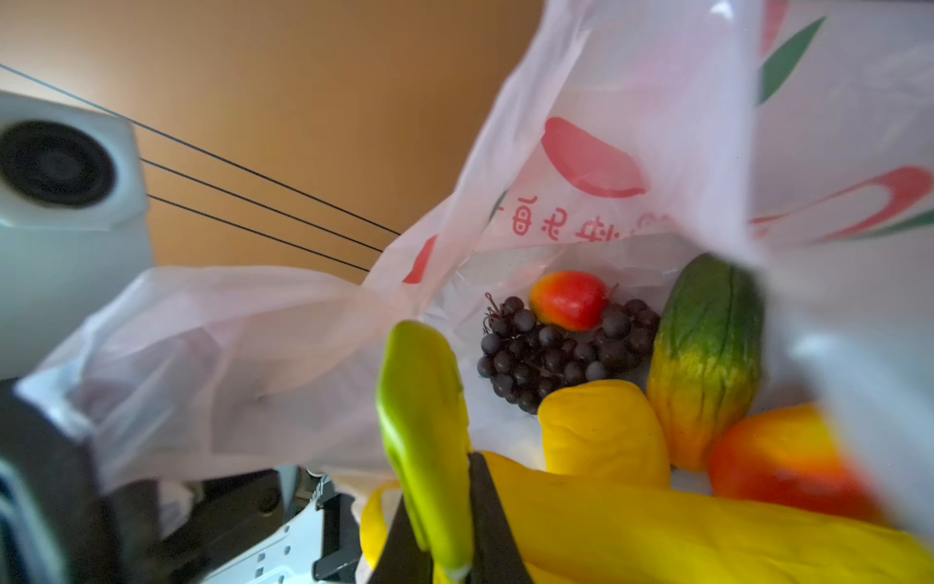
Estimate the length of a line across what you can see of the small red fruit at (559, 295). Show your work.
Physical size ~ 5.6 cm
Opposite edges: (532, 287), (603, 309)
Size in pixels = sqrt((603 - 532)**2 + (309 - 287)**2) = 74 px
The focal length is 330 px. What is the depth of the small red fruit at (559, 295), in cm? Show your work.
Distance = focal length * physical size / size in pixels = 330 * 5.6 / 74 = 25.0 cm
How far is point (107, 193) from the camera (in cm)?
9.7
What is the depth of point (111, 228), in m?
0.10
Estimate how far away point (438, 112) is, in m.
0.44
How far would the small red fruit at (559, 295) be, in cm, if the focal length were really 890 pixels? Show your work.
Distance = focal length * physical size / size in pixels = 890 * 5.6 / 74 = 67.4 cm
